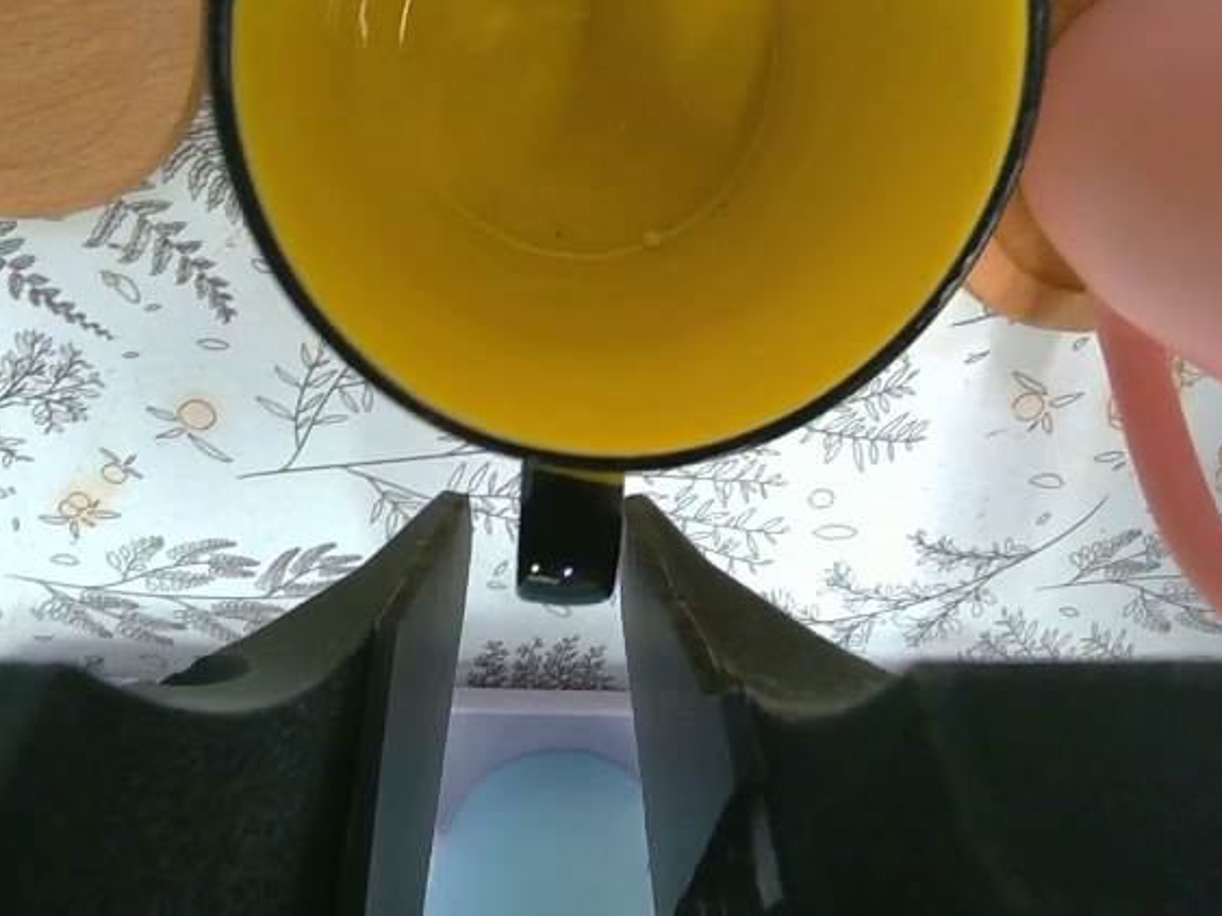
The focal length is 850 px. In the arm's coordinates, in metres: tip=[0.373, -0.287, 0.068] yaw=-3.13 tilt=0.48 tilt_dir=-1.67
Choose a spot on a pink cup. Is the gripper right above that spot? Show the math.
Pink cup: at (1136, 179)
Spot straight below the gripper: (539, 511)
Error right in the picture ~ 0.093 m
Error up in the picture ~ 0.058 m
Picture right, in the arm's axes = (cos(yaw), sin(yaw)) = (cos(-3.13), sin(-3.13)) = (-1.000, -0.012)
Picture up, in the arm's axes = (-sin(yaw), cos(yaw)) = (0.012, -1.000)
Move = error right * picture right + error up * picture up = 0.093 * (-1.000, -0.012) + 0.058 * (0.012, -1.000) = (-0.092, -0.059) m
New position = tip + move = (0.373, -0.287) + (-0.092, -0.059) = (0.281, -0.346) m
Length of the move = sqrt((-0.092)**2 + (-0.059)**2) = 0.109 m
Lined up (within 0.02 m)? 0.109 >= 0.02, so no
